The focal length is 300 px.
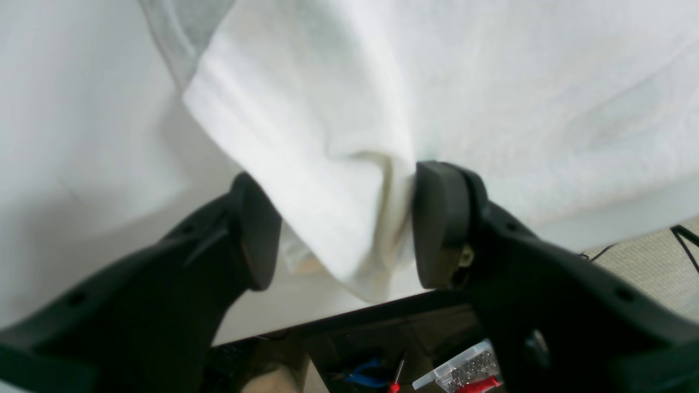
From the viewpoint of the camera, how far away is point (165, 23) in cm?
10.4

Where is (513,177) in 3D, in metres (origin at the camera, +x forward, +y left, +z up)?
(0.122, -0.065, 0.009)

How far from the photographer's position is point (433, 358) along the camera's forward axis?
0.324m

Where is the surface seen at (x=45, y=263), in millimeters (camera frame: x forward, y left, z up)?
(178, 190, -39)

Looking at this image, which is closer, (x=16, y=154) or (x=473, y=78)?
(x=473, y=78)

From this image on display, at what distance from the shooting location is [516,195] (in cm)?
12.3

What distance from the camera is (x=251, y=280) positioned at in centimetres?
8.9

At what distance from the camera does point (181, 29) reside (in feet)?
0.333

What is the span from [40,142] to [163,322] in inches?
5.84

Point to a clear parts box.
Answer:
[464, 370]

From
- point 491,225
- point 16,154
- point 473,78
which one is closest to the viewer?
point 491,225

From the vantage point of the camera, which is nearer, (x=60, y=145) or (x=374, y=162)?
(x=374, y=162)

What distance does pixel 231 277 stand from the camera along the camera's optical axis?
0.084m

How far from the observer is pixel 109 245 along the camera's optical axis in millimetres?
162

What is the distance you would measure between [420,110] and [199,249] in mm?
85

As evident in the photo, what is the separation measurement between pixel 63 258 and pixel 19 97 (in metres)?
0.092

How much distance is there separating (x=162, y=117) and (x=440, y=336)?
312 millimetres

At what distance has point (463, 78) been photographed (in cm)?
10.6
